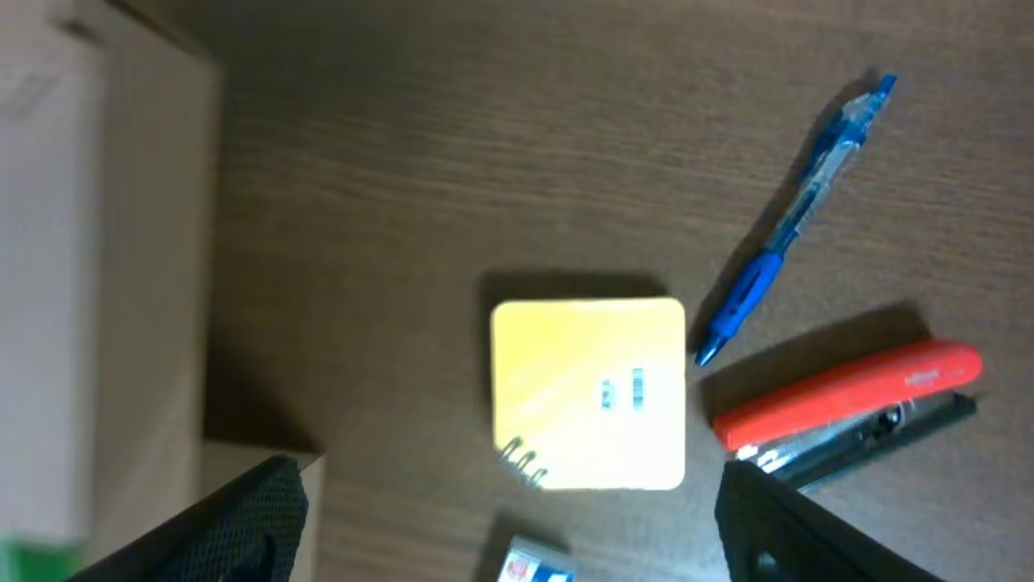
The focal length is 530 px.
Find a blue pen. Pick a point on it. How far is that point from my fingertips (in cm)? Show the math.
Where the fingertips would meet: pixel (511, 481), depth: about 9.5 cm
Blue pen: pixel (842, 139), depth: about 21.9 cm
Ahead = object depth - fingertip depth = 21.9 - 9.5 = 12.4 cm
Right of the fingertips: about 13.9 cm
Down from the fingertips: about -9.8 cm
Total distance = sqrt(ahead^2 + right^2 + down^2) = sqrt(12.4^2 + 13.9^2 + (-9.8)^2) = 21.0 cm
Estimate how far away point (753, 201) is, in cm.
23.0
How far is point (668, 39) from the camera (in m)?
0.232
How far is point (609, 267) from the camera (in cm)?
23.5
